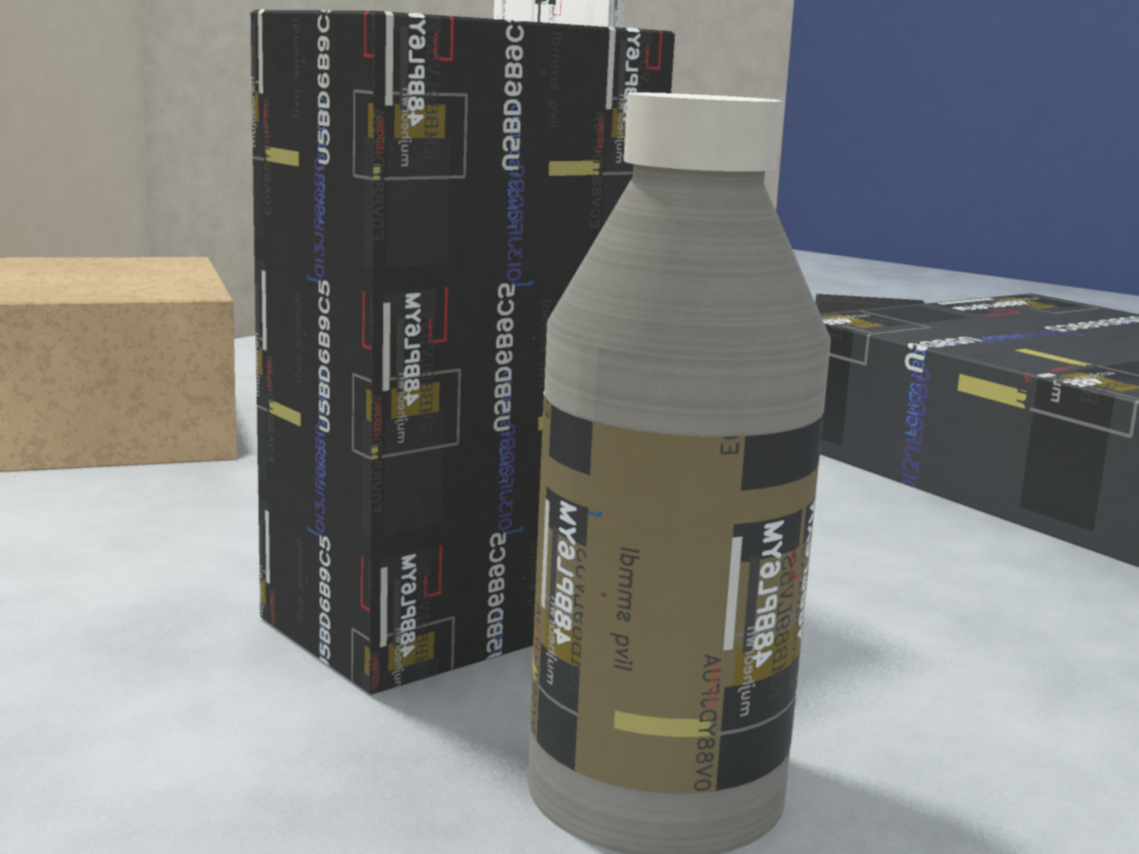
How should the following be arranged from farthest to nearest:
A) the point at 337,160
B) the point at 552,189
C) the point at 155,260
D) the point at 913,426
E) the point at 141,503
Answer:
the point at 155,260 → the point at 913,426 → the point at 141,503 → the point at 552,189 → the point at 337,160

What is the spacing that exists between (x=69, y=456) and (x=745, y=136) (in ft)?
1.117

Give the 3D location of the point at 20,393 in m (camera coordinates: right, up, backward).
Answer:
(-0.201, 0.012, -0.493)

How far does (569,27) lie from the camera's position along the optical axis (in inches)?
13.03

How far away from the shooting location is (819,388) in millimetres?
266

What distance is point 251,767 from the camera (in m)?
0.304

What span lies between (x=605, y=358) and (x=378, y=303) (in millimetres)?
80

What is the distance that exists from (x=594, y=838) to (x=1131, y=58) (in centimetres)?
92.2

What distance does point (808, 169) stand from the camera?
1195 mm

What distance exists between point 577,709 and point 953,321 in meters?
0.360

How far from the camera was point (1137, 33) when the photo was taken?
101.1 cm

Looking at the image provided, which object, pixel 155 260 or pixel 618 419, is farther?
pixel 155 260

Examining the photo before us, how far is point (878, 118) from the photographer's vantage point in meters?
1.146

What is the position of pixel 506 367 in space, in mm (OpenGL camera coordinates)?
(-16, 15, -343)

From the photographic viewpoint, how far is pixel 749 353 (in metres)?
0.250

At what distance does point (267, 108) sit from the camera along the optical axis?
0.339 m

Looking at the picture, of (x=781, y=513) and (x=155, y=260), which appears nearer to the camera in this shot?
(x=781, y=513)
